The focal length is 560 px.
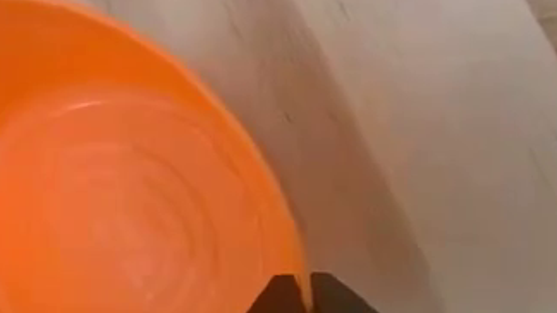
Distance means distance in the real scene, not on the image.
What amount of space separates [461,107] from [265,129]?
4.9 cm

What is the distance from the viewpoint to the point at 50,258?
0.141m

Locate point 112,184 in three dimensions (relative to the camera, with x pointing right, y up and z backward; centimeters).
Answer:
(-4.2, -0.7, -13.7)

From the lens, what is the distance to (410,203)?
0.447 ft

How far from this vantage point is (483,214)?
13.0cm

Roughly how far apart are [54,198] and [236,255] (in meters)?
0.050

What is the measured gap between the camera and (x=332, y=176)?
5.62 inches

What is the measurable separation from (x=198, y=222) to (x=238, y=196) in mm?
13

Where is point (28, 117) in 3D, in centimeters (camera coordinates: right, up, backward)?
(-6.2, 0.9, -13.5)

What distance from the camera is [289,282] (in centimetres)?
9.8

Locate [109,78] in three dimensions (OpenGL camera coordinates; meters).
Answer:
(-0.039, 0.018, -0.129)

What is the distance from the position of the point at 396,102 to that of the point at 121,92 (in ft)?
0.214

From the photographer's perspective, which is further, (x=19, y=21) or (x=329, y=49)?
(x=329, y=49)

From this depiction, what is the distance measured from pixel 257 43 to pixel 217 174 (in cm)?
3.8

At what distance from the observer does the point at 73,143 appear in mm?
137

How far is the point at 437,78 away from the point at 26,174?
0.103 meters

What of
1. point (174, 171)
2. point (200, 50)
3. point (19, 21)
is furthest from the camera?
point (200, 50)

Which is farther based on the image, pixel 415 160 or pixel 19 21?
pixel 415 160

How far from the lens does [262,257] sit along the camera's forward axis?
128mm

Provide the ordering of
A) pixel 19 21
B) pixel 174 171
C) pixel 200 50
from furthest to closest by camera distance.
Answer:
pixel 200 50 → pixel 174 171 → pixel 19 21

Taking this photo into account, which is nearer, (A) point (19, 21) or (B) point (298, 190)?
(A) point (19, 21)

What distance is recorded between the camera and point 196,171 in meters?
0.132

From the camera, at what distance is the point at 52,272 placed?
0.462 ft
